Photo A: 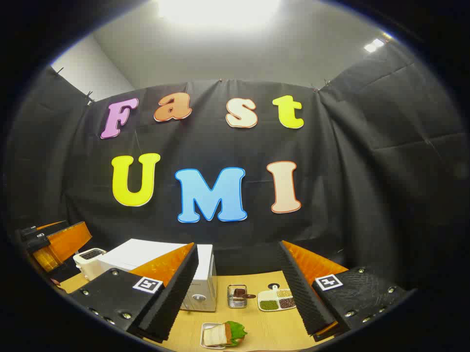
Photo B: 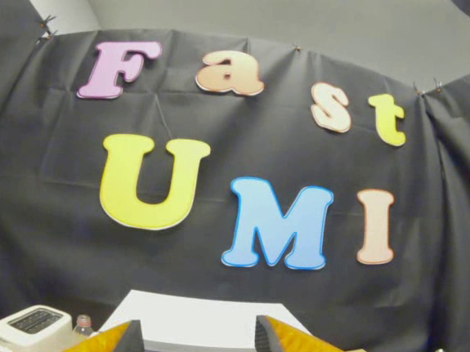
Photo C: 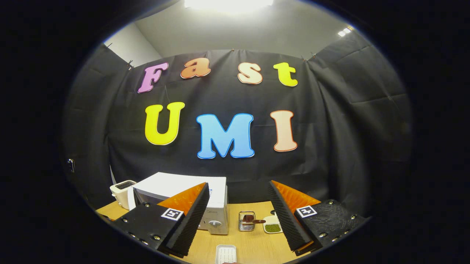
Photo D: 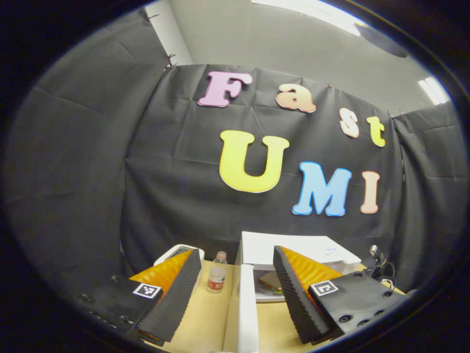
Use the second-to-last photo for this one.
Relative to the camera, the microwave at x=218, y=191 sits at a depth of 41.2cm.
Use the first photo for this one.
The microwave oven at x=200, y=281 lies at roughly 34.2cm from the camera.
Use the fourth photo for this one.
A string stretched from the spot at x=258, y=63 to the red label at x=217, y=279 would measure 231.4cm.
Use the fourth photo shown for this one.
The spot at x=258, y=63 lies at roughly 147.2cm from the camera.
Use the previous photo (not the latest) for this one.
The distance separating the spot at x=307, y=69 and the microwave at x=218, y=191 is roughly 123.6cm.
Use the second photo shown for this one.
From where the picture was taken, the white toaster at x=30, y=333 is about 33.8cm away.
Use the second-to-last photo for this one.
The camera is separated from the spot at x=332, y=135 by 61.3cm.
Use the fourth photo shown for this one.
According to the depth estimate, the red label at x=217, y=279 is 46.6cm from the camera.
